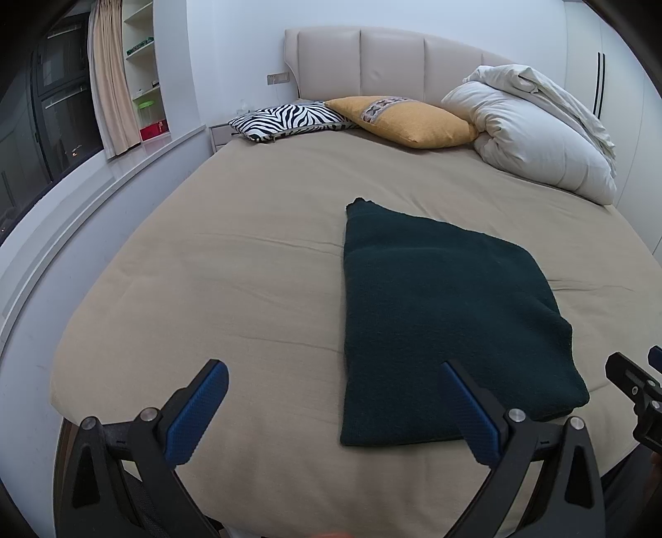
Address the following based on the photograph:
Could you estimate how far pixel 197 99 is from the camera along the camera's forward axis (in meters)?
1.301

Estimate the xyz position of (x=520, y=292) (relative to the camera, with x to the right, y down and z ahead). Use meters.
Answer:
(0.200, 0.008, 0.212)

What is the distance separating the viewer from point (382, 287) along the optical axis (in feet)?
0.715

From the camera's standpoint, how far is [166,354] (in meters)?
0.196

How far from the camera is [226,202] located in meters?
0.380

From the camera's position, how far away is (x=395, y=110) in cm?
56.5

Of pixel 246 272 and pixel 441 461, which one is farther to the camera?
pixel 246 272

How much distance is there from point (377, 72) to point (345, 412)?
6.143 feet

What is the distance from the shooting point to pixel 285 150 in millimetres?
558

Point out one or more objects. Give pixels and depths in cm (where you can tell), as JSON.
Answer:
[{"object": "round beige bed", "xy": [257, 257], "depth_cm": 28.3}, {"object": "dark green knitted garment", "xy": [439, 315], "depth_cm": 19.6}, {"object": "bundled white duvet", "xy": [534, 137]}, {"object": "yellow pillow", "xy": [401, 120], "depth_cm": 54.1}, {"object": "zebra pillow", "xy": [290, 118], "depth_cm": 62.9}]

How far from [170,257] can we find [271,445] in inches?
10.57

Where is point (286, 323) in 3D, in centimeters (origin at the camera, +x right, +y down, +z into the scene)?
(-4.1, 3.4, 22.4)

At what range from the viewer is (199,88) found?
1.272 m

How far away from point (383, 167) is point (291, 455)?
1.667ft

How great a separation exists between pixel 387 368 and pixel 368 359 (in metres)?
0.016

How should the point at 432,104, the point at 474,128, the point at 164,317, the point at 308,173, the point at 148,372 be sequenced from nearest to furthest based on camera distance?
the point at 148,372 < the point at 164,317 < the point at 308,173 < the point at 474,128 < the point at 432,104

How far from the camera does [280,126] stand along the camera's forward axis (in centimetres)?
61.8

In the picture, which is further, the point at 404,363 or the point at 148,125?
the point at 148,125
